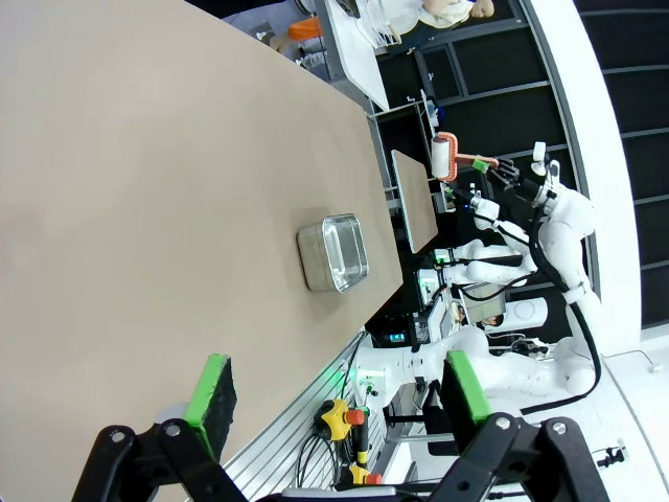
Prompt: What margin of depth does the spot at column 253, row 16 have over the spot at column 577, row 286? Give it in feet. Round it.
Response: 5

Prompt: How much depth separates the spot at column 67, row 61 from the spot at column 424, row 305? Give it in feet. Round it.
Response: 6

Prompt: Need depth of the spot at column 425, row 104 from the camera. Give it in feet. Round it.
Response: 13

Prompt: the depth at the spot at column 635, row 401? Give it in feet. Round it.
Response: 9

